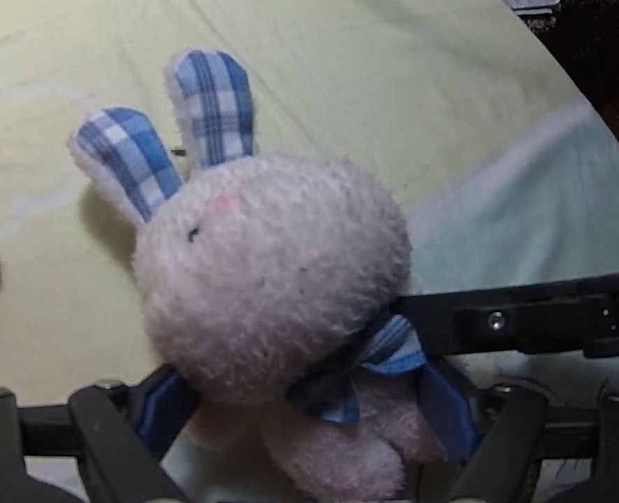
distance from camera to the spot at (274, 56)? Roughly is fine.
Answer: 24 cm.
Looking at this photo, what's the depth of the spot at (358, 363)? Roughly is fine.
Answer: 13 cm.
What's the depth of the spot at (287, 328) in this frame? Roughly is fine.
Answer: 11 cm.
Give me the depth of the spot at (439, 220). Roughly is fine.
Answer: 24 cm.
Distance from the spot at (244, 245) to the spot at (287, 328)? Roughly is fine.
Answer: 2 cm.
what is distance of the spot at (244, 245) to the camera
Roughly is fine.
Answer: 12 cm.
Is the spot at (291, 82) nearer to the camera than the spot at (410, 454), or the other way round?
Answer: The spot at (410, 454).
